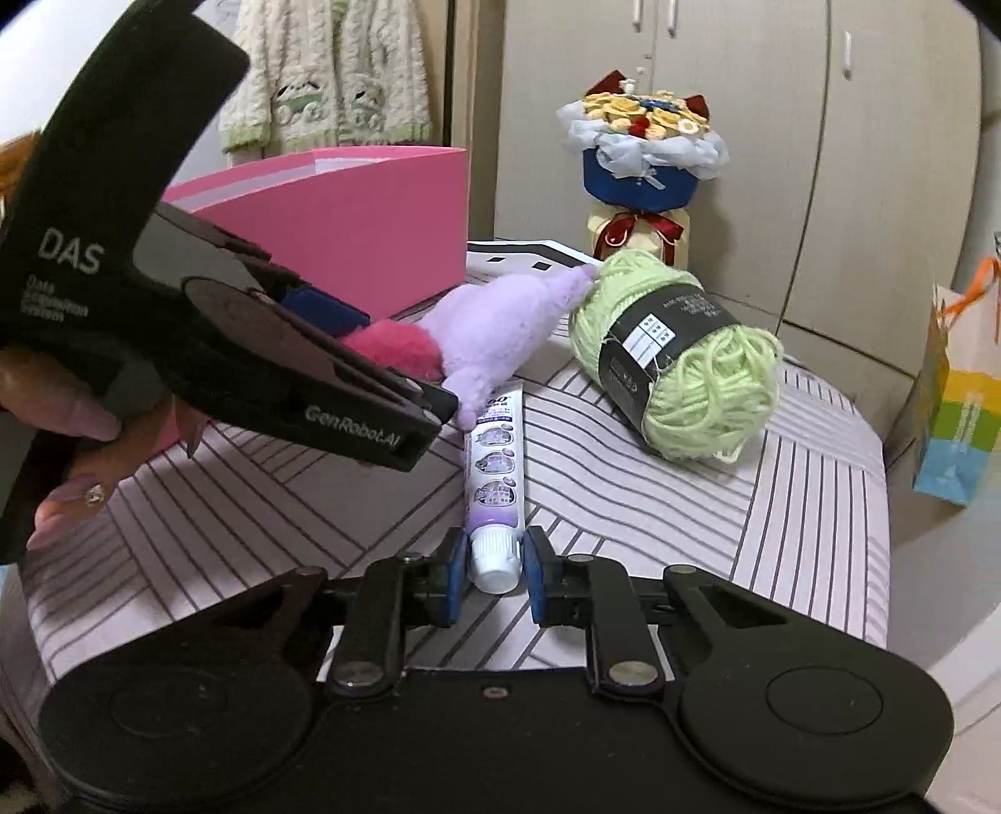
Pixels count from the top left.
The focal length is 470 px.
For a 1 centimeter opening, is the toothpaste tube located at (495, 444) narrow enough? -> No
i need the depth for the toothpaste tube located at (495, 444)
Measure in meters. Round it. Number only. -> 0.19
